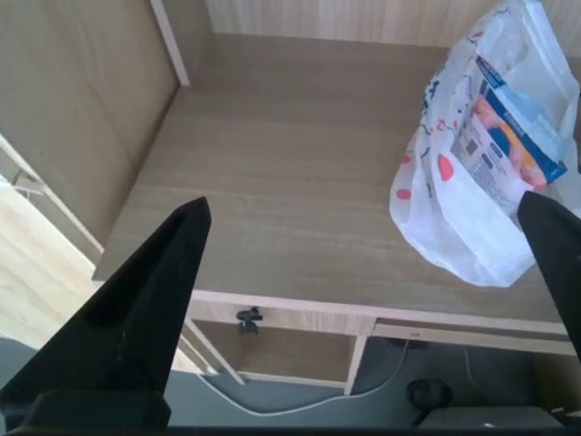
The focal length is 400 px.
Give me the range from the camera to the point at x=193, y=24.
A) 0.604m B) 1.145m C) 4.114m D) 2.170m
A

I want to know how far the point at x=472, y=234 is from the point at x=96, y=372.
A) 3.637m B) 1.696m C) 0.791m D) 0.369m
D

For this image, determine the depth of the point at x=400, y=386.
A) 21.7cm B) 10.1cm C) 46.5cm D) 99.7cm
D

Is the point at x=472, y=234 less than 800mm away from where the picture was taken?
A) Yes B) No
A

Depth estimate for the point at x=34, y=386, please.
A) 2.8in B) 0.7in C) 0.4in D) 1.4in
A

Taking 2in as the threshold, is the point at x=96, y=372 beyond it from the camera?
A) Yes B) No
A

